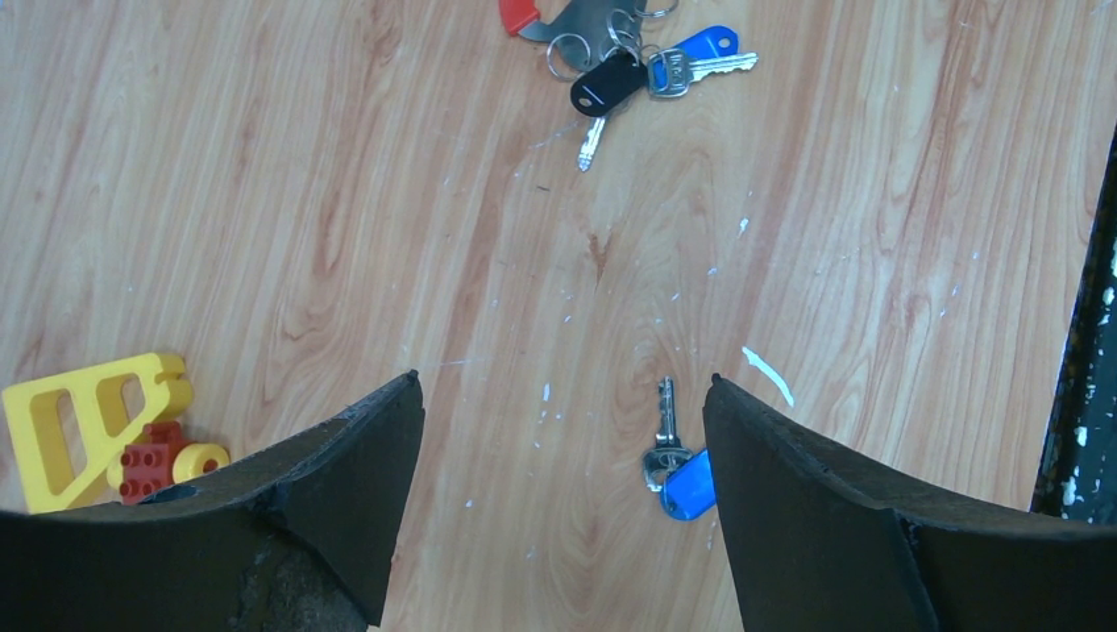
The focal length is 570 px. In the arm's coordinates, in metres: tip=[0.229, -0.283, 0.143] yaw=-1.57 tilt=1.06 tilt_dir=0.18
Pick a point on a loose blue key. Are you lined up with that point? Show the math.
Loose blue key: pixel (677, 481)
Going straight down, the gripper lands at: (644, 394)
Offset right in the image ≈ 0.016 m
Offset up in the image ≈ -0.039 m
Image right, in the arm's axes = (cos(yaw), sin(yaw)) = (cos(-1.57), sin(-1.57)) = (0.001, -1.000)
Image up, in the arm's axes = (-sin(yaw), cos(yaw)) = (1.000, 0.001)
Move = offset right × image right + offset up × image up = 0.016 × (0.001, -1.000) + (-0.039) × (1.000, 0.001) = (-0.039, -0.016) m
Target = tip + move = (0.229, -0.283) + (-0.039, -0.016) = (0.190, -0.299) m
Length of the move = √((-0.039)² + (-0.016)²) = 0.042 m
Lined up (within 0.02 m)? 0.042 ≥ 0.02, so no
